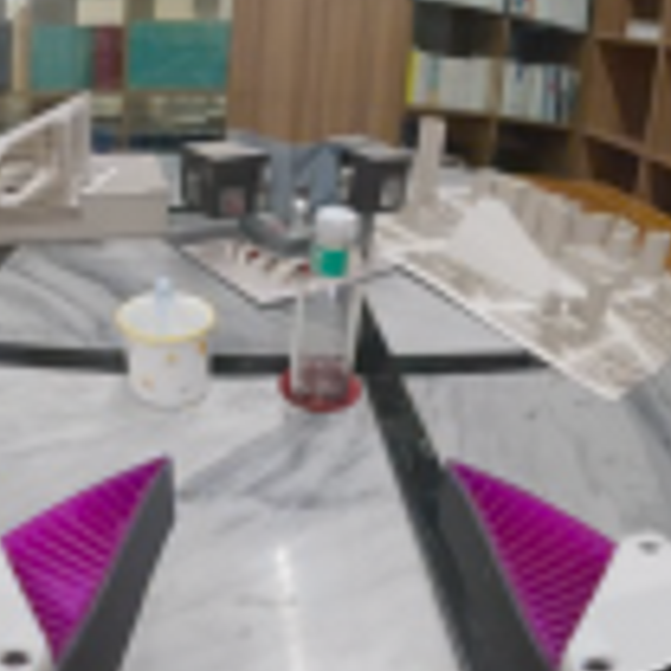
Operator: depth of pixel (x=648, y=87)
a) 4.87 metres
b) 2.34 metres
c) 10.13 metres
Robot: b) 2.34 metres
Operator: Pixel (x=164, y=22) or pixel (x=570, y=106): which one is farther away from the camera?
a) pixel (x=570, y=106)
b) pixel (x=164, y=22)
Robot: a) pixel (x=570, y=106)
Operator: depth from camera for pixel (x=274, y=448)
a) 0.54 metres
b) 0.27 metres
c) 0.38 metres
d) 0.76 metres
Robot: a) 0.54 metres
